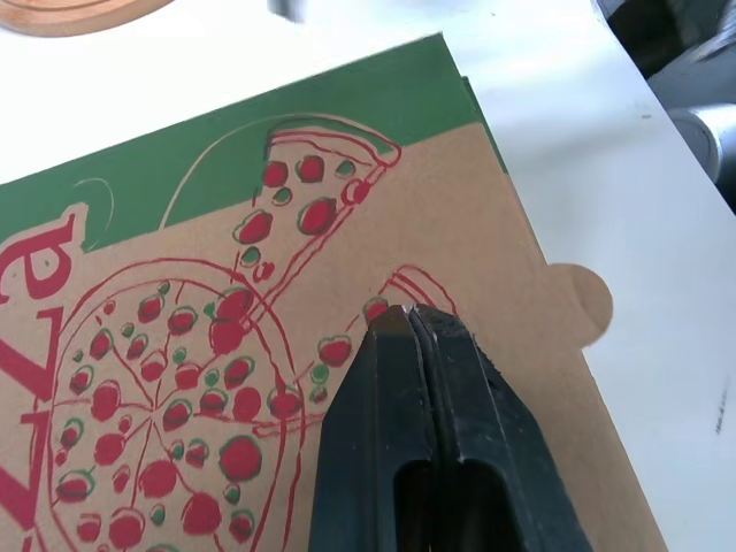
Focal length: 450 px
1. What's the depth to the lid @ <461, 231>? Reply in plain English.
It's roughly 11.3 centimetres from the lens.
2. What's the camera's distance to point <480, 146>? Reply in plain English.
12.2 centimetres, roughly.
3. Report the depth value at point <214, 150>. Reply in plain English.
Somewhere near 15.1 centimetres.
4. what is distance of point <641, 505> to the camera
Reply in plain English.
About 8.0 centimetres from the camera.
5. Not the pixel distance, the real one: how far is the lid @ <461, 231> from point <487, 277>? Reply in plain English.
Roughly 1.4 centimetres in a straight line.
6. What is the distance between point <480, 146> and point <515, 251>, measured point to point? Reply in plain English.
I'd say 3.3 centimetres.
